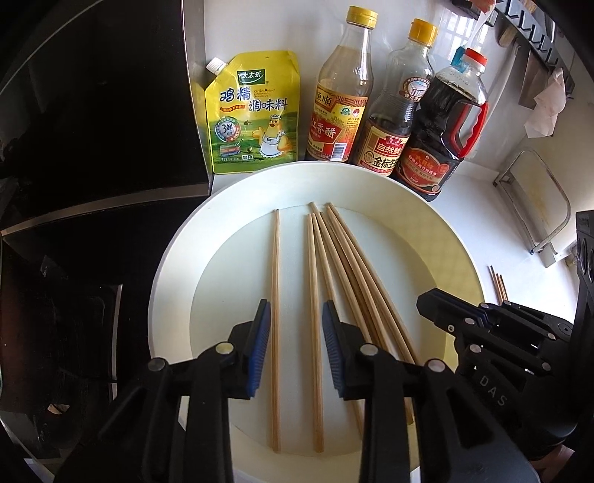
Q1. In three-dimensional space, how far apart are the point at (225, 204) and the point at (345, 97)?
A1. around 17.3 centimetres

Q2. Report the depth value at the point at (322, 391).
A2. around 16.3 centimetres

Q3. Which sits further from the lens, the point at (385, 376) or the point at (345, 97)?
A3. the point at (345, 97)

Q4. What is the depth value of the point at (231, 101)?
A4. around 23.9 centimetres

Q5. I need to know if the point at (394, 335) is closer than 10 centimetres to the camera. Answer yes or no.
A5. no

